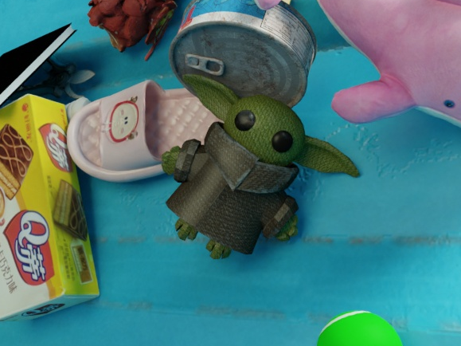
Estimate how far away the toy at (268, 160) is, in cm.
66.7
